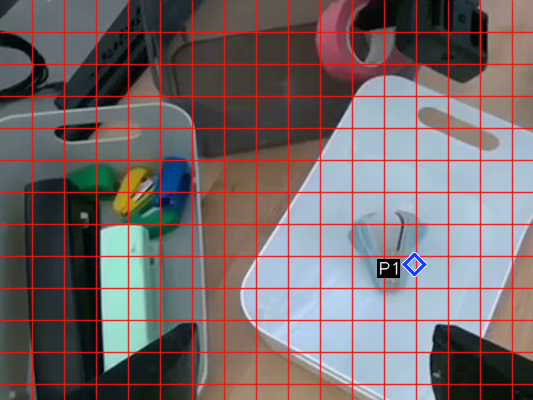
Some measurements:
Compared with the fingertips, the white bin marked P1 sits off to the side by 10 centimetres to the right.
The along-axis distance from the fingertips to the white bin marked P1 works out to 24 centimetres.
